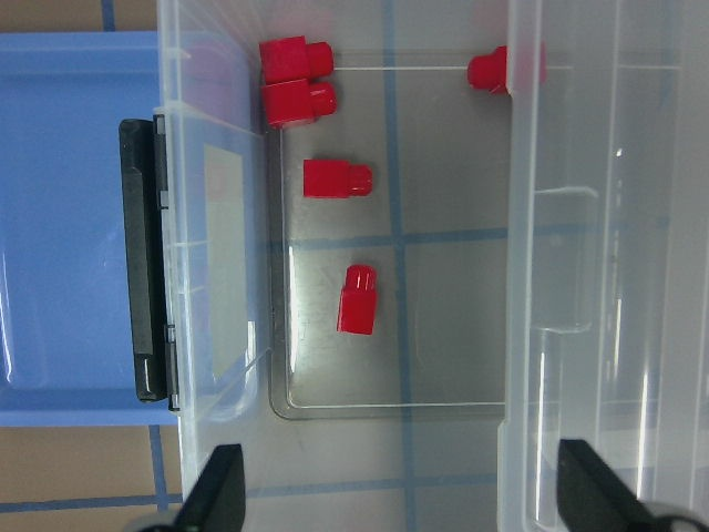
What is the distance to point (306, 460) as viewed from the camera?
19.35 inches

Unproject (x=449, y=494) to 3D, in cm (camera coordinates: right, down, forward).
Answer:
(8.9, 22.0, 49.9)

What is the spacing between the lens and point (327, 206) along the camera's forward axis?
0.464 m

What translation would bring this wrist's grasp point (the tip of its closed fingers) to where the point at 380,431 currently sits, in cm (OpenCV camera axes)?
(1.0, 9.9, 33.0)

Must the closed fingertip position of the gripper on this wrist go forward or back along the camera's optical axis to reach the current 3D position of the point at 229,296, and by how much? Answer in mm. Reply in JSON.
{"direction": "forward", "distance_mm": 209}

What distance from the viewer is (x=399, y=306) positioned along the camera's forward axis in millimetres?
477

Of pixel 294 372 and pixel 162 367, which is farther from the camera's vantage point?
pixel 294 372

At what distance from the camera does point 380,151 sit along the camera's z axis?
458mm

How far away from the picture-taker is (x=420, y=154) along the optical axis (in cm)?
45.9

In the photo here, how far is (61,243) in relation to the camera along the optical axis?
0.463 meters

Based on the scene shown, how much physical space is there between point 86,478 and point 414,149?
1.439 feet

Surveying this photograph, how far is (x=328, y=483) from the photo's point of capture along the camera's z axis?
19.48 inches

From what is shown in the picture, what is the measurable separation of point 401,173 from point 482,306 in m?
0.144

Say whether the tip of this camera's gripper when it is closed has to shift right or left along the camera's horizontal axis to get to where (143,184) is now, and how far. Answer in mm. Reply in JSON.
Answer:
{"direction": "left", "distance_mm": 142}

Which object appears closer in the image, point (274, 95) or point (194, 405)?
point (194, 405)

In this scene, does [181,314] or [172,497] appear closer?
[181,314]

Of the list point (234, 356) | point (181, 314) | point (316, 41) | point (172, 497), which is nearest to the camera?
point (181, 314)

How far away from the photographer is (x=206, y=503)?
0.114 m

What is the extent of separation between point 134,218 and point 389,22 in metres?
0.276

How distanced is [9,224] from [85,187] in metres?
0.078

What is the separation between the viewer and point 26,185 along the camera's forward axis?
45.7 centimetres

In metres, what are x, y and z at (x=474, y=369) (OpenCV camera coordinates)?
(0.111, 0.096, 0.485)

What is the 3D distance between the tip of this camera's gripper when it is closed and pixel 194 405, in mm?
187

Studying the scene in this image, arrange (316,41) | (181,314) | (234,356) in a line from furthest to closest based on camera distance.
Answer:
(316,41)
(234,356)
(181,314)

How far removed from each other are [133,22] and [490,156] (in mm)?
332

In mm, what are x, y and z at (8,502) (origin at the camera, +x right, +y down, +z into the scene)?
(-338, 227, 493)

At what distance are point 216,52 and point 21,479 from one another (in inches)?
17.36
